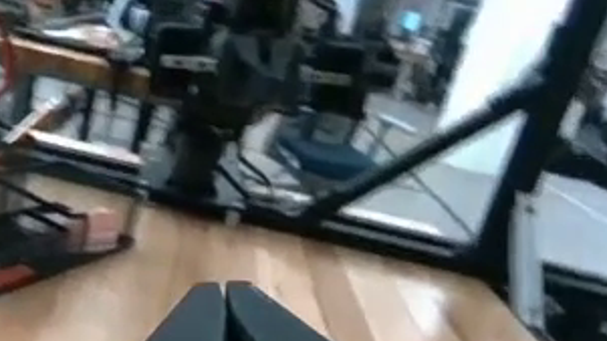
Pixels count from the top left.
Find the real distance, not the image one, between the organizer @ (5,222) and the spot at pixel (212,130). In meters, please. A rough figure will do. approx. 0.28 meters
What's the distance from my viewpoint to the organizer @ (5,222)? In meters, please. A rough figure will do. approx. 0.51 meters
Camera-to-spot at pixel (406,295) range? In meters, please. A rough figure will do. approx. 0.70 meters
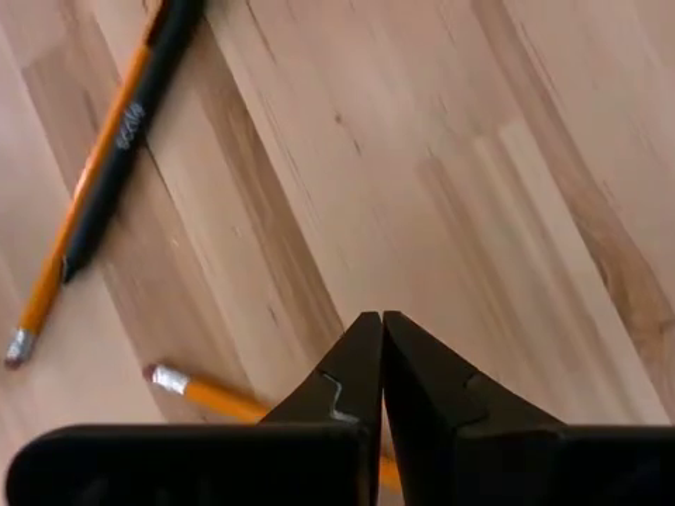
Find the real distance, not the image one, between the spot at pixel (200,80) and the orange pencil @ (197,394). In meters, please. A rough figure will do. approx. 0.12 meters
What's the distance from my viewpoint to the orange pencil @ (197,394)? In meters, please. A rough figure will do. approx. 0.18 meters
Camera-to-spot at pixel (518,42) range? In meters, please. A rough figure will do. approx. 0.15 meters
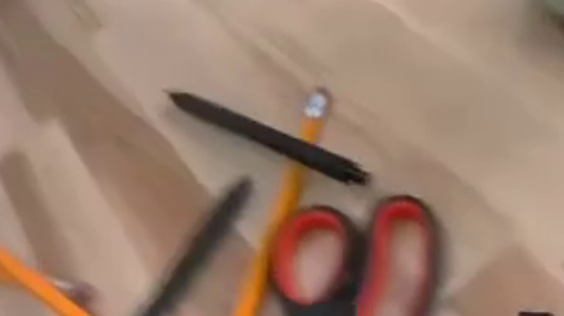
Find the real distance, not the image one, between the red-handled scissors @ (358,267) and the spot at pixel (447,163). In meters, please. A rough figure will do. approx. 0.06 meters
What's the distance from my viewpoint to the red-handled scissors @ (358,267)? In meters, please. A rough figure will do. approx. 0.25 meters
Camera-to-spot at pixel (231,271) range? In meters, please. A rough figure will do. approx. 0.27 meters
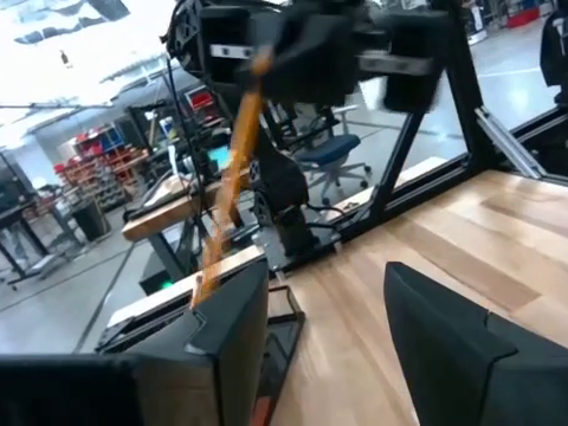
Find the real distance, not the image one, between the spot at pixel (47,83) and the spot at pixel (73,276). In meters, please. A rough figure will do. approx. 2.36 meters
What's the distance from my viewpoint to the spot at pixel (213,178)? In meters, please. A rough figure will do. approx. 1.68 meters
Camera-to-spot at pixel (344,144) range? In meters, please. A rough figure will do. approx. 3.02 meters
